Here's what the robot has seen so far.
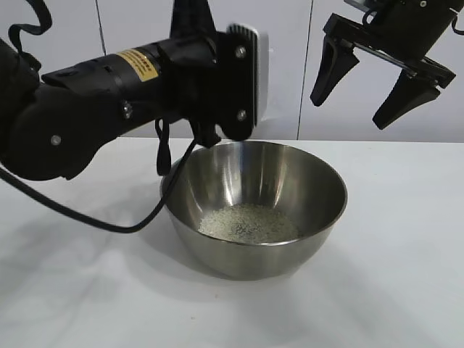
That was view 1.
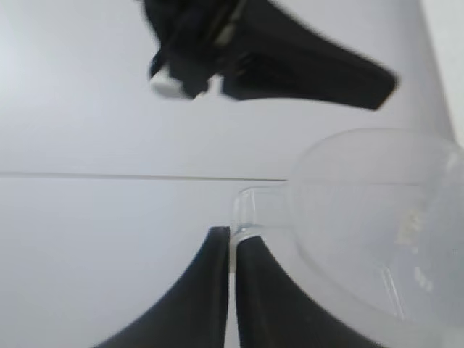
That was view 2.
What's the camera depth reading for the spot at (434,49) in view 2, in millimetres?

Depth: 516 mm.

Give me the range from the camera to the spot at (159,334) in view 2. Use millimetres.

I'd say 62 mm.

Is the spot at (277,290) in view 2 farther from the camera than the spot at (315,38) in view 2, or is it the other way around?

The spot at (315,38) in view 2.

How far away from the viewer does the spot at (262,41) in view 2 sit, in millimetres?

143 mm from the camera.

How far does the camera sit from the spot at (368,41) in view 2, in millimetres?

The spot at (368,41) in view 2 sits about 573 mm away.

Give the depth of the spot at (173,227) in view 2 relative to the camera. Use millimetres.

That's 461 mm.

